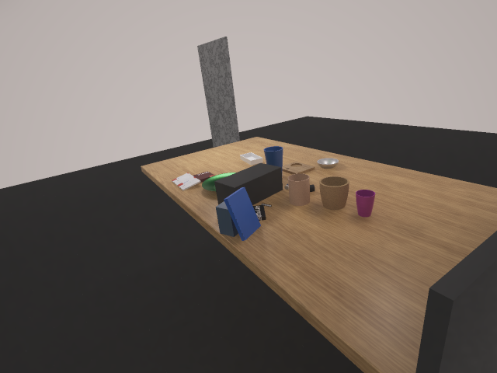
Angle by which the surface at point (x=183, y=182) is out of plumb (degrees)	79
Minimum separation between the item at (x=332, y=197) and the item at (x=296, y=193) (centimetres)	3.0
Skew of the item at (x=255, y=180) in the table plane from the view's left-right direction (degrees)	43
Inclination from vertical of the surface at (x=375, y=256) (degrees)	90
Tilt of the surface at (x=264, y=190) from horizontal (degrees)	90
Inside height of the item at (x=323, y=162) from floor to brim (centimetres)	1.8
